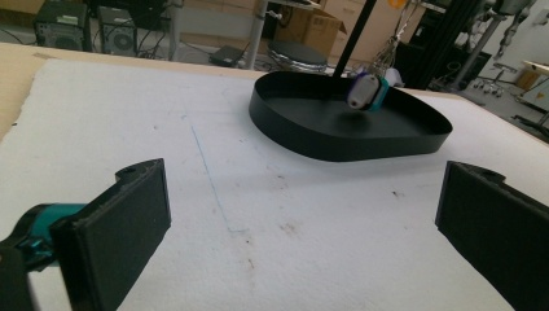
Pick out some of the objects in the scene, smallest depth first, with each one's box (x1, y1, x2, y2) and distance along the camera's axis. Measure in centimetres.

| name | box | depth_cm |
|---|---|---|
| black oval tray | [249, 71, 452, 162] | 36.2 |
| black computer tower | [34, 1, 92, 52] | 117.0 |
| black round stool | [268, 41, 328, 73] | 131.6 |
| black computer tower | [98, 6, 137, 57] | 141.8 |
| cardboard box | [274, 8, 347, 57] | 226.4 |
| cardboard box | [515, 70, 540, 91] | 314.4 |

